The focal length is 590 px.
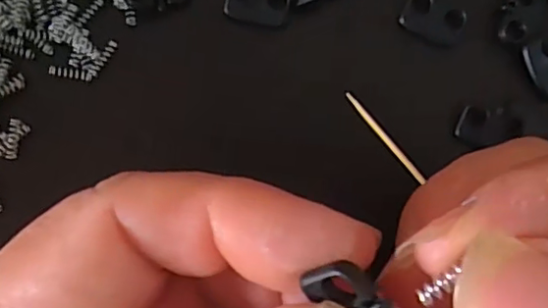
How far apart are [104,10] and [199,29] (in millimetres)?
27

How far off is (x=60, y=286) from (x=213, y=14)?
101mm

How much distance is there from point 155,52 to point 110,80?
15mm

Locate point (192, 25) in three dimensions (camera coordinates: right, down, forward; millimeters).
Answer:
(-23, -37, 168)

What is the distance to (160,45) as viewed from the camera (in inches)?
6.57

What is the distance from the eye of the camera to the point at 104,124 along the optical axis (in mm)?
164

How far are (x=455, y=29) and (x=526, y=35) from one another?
2.0 centimetres

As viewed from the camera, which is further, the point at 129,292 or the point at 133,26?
the point at 133,26

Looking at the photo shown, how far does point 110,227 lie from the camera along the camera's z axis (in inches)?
3.59

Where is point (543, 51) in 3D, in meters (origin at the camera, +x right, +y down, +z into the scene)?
(0.076, -0.029, 0.169)

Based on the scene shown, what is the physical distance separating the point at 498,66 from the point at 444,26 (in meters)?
0.020

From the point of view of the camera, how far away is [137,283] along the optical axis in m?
0.095

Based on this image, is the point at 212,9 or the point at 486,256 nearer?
the point at 486,256

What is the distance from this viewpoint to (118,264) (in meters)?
0.091

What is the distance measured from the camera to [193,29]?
168 millimetres

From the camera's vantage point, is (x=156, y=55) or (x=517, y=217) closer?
(x=517, y=217)

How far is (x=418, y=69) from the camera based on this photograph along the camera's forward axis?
0.174 meters

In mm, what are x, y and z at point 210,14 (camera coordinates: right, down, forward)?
(-18, -40, 168)

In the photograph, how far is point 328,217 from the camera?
0.090m

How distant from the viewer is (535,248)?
81 mm
